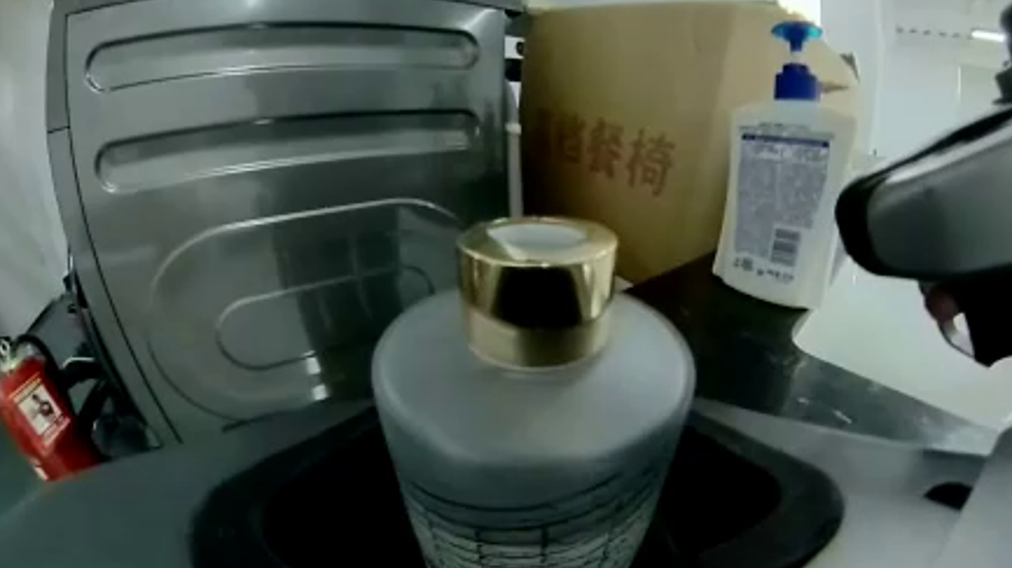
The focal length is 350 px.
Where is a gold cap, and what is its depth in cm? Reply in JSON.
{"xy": [536, 276], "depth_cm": 7.4}
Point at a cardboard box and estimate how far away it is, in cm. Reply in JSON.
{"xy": [629, 89], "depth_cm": 49.1}
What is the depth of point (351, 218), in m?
0.361
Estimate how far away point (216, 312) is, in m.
0.296
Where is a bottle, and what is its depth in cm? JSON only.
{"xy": [788, 146], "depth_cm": 19.4}
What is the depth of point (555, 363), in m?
0.077
